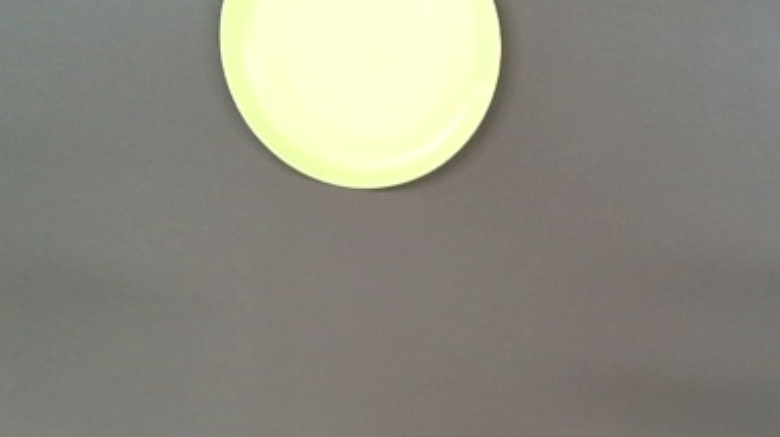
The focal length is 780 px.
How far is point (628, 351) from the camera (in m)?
0.597
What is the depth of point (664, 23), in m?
0.522
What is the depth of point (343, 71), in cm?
52.9
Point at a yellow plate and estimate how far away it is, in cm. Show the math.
Pixel: (359, 25)
Edges: (221, 42), (500, 42)
Apparent span = 500 - 221 = 279 px
True span ≈ 18.6 cm
Depth = focal length × true span / apparent span = 780 × 18.6 / 279 = 52.0 cm
